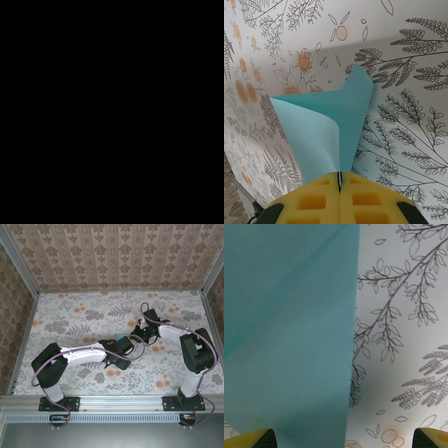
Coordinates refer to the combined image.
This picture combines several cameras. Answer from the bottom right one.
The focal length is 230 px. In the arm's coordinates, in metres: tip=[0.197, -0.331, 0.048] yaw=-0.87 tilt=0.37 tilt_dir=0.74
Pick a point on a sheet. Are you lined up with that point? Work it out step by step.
Sheet: pixel (268, 332)
Where the gripper would land: (344, 412)
Offset right in the picture ~ -0.041 m
Offset up in the picture ~ 0.045 m
Picture right, in the arm's axes = (cos(yaw), sin(yaw)) = (cos(-0.87), sin(-0.87)) = (0.645, -0.764)
Picture up, in the arm's axes = (-sin(yaw), cos(yaw)) = (0.764, 0.645)
Move = offset right * picture right + offset up * picture up = -0.041 * (0.645, -0.764) + 0.045 * (0.764, 0.645) = (0.008, 0.060) m
Goal = tip + move = (0.197, -0.331) + (0.008, 0.060) = (0.205, -0.271) m
Length of the move = sqrt(0.008**2 + 0.060**2) = 0.061 m
Lined up (within 0.02 m)? 0.061 >= 0.02, so no
